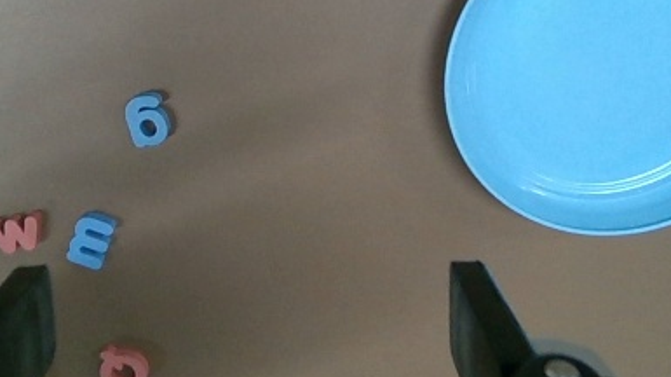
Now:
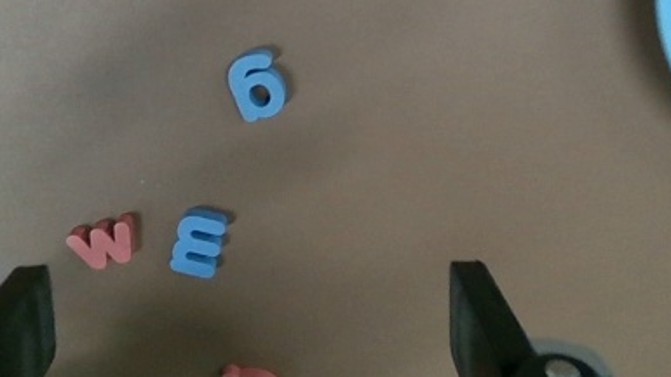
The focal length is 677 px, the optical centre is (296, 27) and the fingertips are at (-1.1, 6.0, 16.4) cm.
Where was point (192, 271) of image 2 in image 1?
[84, 262]
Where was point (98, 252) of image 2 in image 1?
[10, 239]
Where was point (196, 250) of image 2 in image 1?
[88, 245]
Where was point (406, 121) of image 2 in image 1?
[261, 160]
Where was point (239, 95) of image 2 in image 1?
[132, 125]
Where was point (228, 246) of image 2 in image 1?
[114, 245]
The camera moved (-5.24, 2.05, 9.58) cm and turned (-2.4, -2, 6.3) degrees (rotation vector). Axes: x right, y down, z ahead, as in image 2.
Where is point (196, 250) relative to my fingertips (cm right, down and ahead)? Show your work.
In image 1: (88, 245)
Lens distortion: small
With the camera's turn undone = (88, 245) rotated by (2.4, 2, -6.3) degrees = (139, 232)
Shift in x = 139 - 196 = -57 px
Pixels from centre = 139 - 296 = -157 px
Depth = (focal length * move right - pixels from centre * move ahead) / shift = (677 * (-5.24) - (-157) * 9.58) / (-57) = (-3547.48 - (-1504.06)) / (-57) = -2043.42 / (-57) = 35.8 cm
Right of the camera = (x - centre x) * depth / focal length = (196 - 296) * 35.8 / 677 = -5.3 cm
Down from the camera = (y - centre y) * depth / focal length = (250 - 27) * 35.8 / 677 = 11.8 cm
From the fingertips = (right, down, depth) - fingertips = (-5.3, 11.8, 35.8) - (-1.1, 6.0, 16.4) = (-4.2, 5.8, 19.4) cm
Would the fingertips close on that exact spot? no
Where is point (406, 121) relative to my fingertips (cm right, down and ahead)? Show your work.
In image 1: (261, 160)
Lens distortion: small
With the camera's turn undone = (261, 160) rotated by (2.4, 2, -6.3) degrees = (298, 132)
Shift in x = 298 - 406 = -108 px
Pixels from centre = 298 - 296 = 2 px
Depth = (focal length * move right - pixels from centre * move ahead) / shift = (677 * (-5.24) - 2 * 9.58) / (-108) = (-3547.48 - 19.16) / (-108) = -3566.64 / (-108) = 33.0 cm
Right of the camera = (x - centre x) * depth / focal length = (406 - 296) * 33.0 / 677 = 5.4 cm
Down from the camera = (y - centre y) * depth / focal length = (121 - 27) * 33.0 / 677 = 4.6 cm
From the fingertips = (right, down, depth) - fingertips = (5.4, 4.6, 33.0) - (-1.1, 6.0, 16.4) = (6.5, -1.4, 16.6) cm
Would the fingertips close on that exact spot? no
